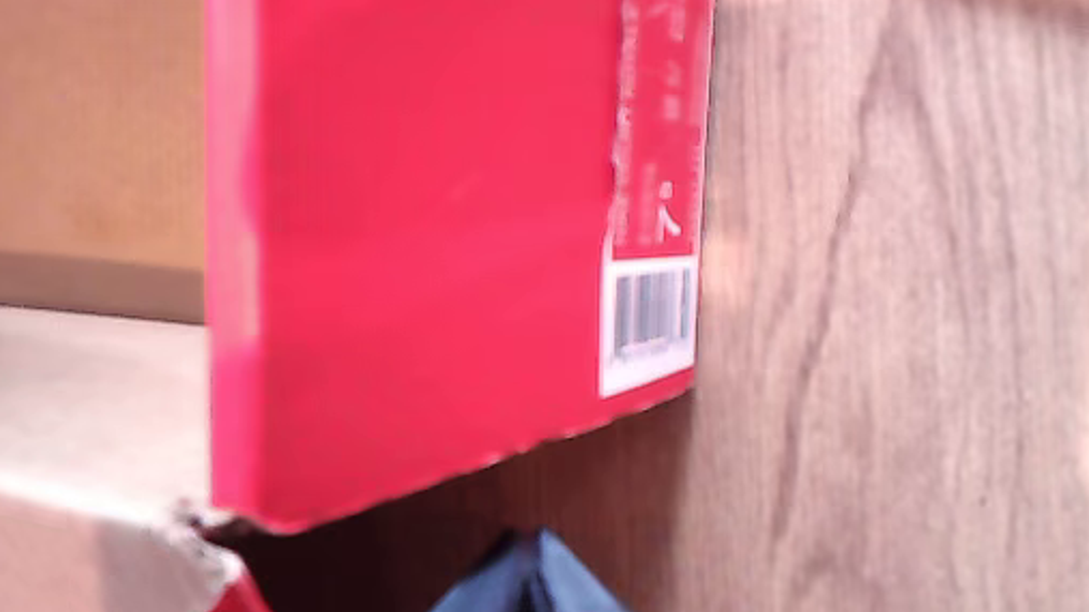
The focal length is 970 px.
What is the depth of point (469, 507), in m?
0.210
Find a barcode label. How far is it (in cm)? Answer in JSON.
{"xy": [647, 293], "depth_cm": 14.9}
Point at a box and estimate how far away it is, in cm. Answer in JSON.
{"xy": [462, 13], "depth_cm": 10.0}
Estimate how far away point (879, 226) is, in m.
0.162
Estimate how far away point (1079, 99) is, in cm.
14.6
